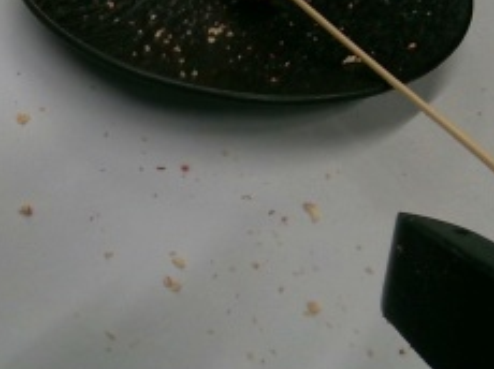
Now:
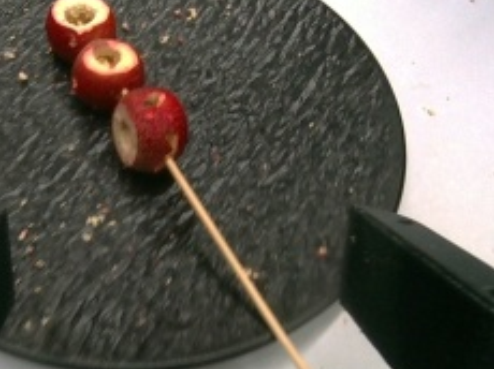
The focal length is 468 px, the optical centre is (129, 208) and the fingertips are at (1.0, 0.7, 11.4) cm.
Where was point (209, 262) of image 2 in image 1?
[316, 57]
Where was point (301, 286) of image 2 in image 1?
[398, 63]
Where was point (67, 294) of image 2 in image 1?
[205, 66]
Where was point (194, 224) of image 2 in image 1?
[300, 34]
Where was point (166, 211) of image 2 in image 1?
[274, 29]
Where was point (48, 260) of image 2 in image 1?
[183, 49]
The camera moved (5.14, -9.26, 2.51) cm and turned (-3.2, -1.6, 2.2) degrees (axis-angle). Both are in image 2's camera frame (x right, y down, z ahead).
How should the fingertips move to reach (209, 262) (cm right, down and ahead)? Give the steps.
Match in image 1: (316, 57)
Lens distortion: small
Corrected for the turn = (316, 57) rotated by (3.2, 1.6, -2.2) degrees = (329, 18)
Parallax in y = 18 - 262 = -244 px
Pixels from centre = 18 - 208 = -190 px
Depth = (focal length · move down - pixels from centre · move ahead) / parallax = (468 · (-9.26) - (-190) · 2.51) / (-244) = (-4333.68 - (-476.9)) / (-244) = -3856.78 / (-244) = 15.8 cm
Right of the camera = (x - centre x) · depth / focal length = (209 - 129) · 15.8 / 468 = 2.7 cm
Down from the camera = (y - centre y) · depth / focal length = (262 - 208) · 15.8 / 468 = 1.8 cm
From the fingertips = (right, down, depth) - fingertips = (2.7, 1.8, 15.8) - (1.0, 0.7, 11.4) = (1.7, 1.1, 4.4) cm
Between the fingers? no
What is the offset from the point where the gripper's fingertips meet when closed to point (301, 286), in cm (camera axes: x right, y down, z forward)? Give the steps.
Match in image 1: (398, 63)
Lens distortion: small
Corrected for the turn = (398, 63) rotated by (3.2, 1.6, -2.2) degrees = (415, 20)
Parallax in y = 20 - 286 = -266 px
Pixels from centre = 20 - 208 = -188 px
Depth = (focal length · move down - pixels from centre · move ahead) / parallax = (468 · (-9.26) - (-188) · 2.51) / (-266) = (-4333.68 - (-471.88)) / (-266) = -3861.8 / (-266) = 14.5 cm
Right of the camera = (x - centre x) · depth / focal length = (301 - 129) · 14.5 / 468 = 5.3 cm
Down from the camera = (y - centre y) · depth / focal length = (286 - 208) · 14.5 / 468 = 2.4 cm
From the fingertips = (right, down, depth) - fingertips = (5.3, 2.4, 14.5) - (1.0, 0.7, 11.4) = (4.3, 1.7, 3.1) cm
Between the fingers? no
